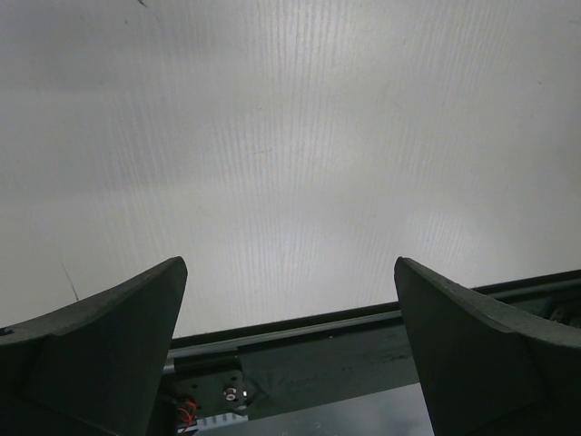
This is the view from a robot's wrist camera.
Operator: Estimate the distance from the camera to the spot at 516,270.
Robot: About 40.1 centimetres.
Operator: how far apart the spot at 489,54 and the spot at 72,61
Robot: My estimate is 26.6 centimetres.
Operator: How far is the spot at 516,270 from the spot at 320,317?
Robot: About 23.3 centimetres, straight-line.
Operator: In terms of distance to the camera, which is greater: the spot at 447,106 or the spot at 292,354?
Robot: That would be the spot at 292,354.
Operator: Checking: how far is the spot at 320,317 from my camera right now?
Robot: Depth: 36.4 centimetres.
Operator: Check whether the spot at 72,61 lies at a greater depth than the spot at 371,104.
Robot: no
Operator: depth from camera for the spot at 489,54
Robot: About 24.7 centimetres from the camera.
